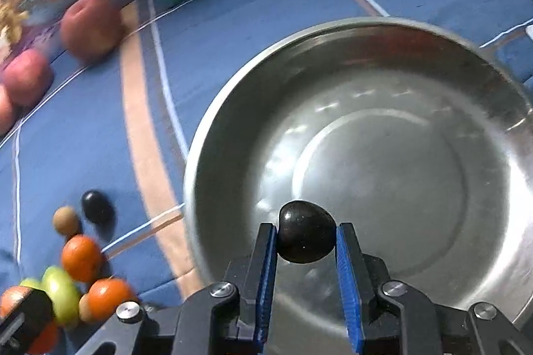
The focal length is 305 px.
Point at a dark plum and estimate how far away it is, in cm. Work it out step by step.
Location: (306, 231)
Endpoints: (306, 201), (306, 263)
Size in pixels = 263 - 201 = 62 px
True size ≈ 2.5 cm
Depth = focal length · true size / size in pixels = 305 · 2.5 / 62 = 12.3 cm
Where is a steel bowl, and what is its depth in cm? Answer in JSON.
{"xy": [477, 71], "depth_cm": 17.5}
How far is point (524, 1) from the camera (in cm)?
23.8
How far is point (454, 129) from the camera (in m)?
0.192
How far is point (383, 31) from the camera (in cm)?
20.0
